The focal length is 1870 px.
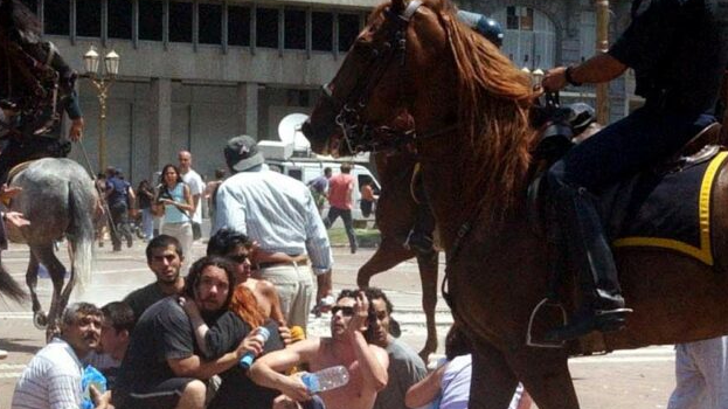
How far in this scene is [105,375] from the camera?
39.5ft

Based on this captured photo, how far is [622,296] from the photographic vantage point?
24.9 feet

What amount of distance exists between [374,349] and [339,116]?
2999mm

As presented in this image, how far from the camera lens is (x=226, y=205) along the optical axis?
14.9 metres

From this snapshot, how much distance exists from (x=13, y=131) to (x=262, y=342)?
6.27 ft

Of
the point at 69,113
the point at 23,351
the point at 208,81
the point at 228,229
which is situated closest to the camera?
the point at 69,113

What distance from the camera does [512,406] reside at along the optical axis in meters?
10.3

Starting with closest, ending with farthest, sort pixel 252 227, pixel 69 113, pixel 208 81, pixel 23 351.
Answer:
pixel 69 113, pixel 252 227, pixel 23 351, pixel 208 81

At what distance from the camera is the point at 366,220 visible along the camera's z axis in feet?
172

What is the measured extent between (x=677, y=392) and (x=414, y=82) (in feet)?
9.55

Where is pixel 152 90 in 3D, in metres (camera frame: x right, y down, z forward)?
(-7.19, -3.88, 63.46)

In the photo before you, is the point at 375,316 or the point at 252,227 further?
the point at 252,227

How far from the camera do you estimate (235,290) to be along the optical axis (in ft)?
37.7

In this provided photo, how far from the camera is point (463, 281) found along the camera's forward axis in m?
7.95

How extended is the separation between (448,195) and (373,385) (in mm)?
3077

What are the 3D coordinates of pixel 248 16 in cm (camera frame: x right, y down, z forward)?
(-404, -655, 6528)

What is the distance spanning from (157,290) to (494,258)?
5328mm

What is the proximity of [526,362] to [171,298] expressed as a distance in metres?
3.79

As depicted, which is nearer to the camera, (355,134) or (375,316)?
(355,134)

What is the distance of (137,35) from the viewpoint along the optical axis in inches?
2467

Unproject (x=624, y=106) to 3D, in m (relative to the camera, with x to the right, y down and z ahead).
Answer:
(9.57, -3.59, 69.42)

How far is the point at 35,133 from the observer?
10069 millimetres

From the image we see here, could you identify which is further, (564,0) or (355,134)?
(564,0)
